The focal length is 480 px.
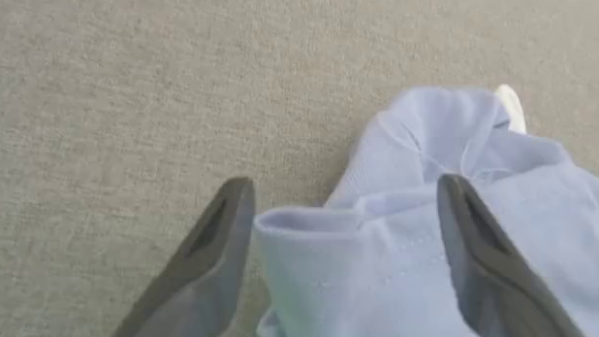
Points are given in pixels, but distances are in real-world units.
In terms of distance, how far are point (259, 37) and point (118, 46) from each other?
6.4 centimetres

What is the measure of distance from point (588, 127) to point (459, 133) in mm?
151

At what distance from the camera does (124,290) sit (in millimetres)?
162

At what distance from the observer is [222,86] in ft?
0.68

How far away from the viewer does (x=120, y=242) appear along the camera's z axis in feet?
0.55

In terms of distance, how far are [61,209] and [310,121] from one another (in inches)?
4.13

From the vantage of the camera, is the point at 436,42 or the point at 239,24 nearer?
the point at 239,24

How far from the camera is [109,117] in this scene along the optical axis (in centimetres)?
18.6

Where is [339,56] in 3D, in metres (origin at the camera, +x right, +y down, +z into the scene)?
(0.020, -0.057, 0.240)

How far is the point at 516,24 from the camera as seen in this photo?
0.32 meters

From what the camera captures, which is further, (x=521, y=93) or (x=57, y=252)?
(x=521, y=93)

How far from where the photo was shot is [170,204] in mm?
178

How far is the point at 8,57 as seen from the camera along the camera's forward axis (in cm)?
18.5

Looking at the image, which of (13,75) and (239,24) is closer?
(13,75)

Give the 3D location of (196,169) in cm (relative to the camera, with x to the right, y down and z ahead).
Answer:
(-4.0, 0.0, 18.7)

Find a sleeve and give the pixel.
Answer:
[340, 283]

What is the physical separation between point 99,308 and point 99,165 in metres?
0.05

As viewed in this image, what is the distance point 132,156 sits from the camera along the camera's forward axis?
0.596 ft
